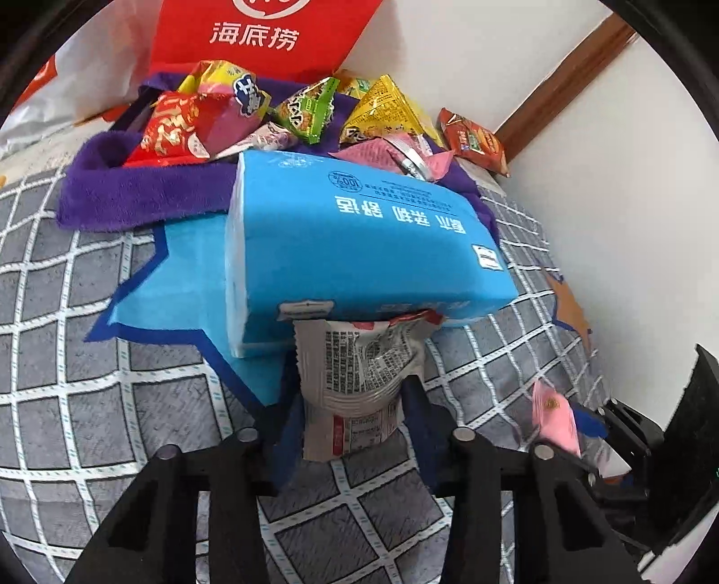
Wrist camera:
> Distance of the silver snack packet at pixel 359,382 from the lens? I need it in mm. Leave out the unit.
98
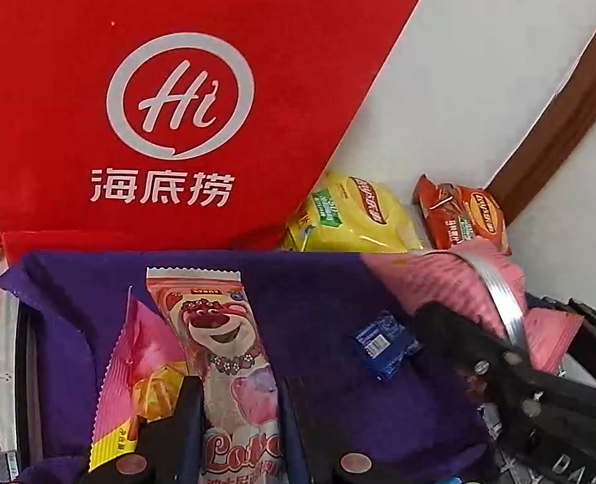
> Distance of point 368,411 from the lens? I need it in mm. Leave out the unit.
286
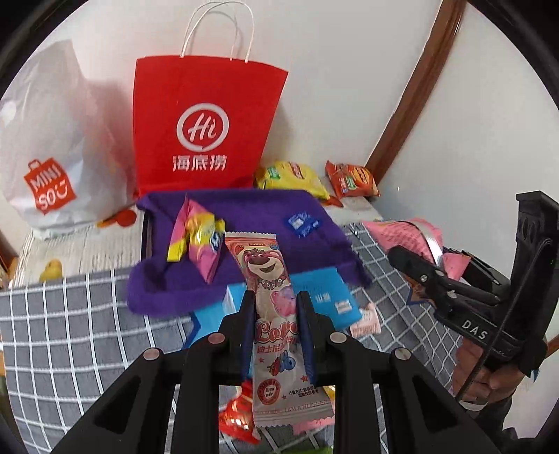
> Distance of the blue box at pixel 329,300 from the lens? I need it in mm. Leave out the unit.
250
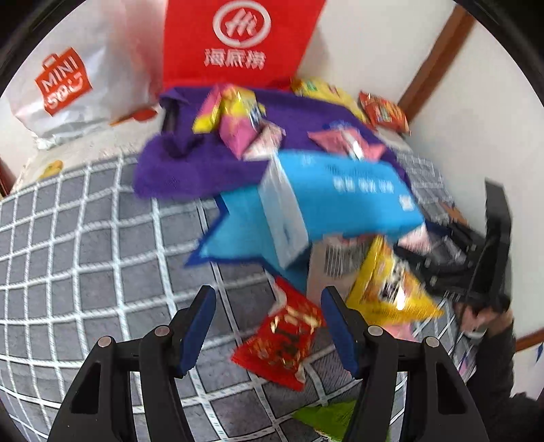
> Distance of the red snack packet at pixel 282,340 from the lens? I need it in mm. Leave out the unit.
124
